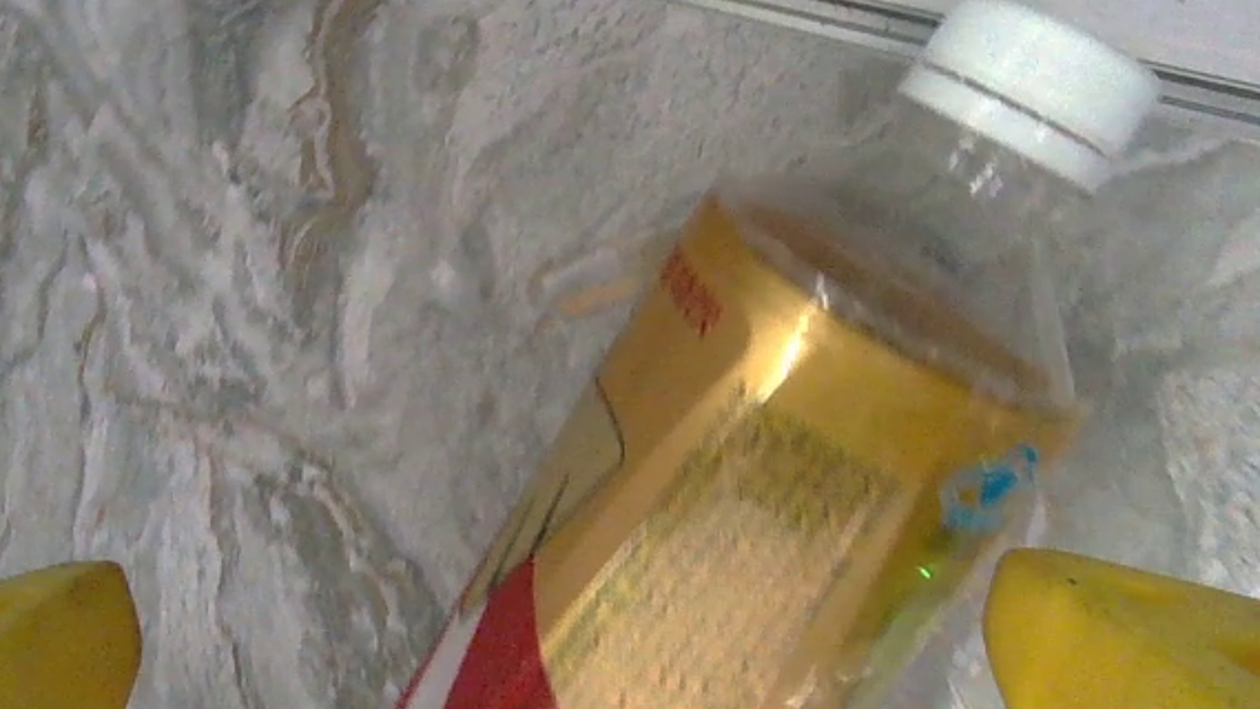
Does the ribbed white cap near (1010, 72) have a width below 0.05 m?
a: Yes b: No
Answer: a
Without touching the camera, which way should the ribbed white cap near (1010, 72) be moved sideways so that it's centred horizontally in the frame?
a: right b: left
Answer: b
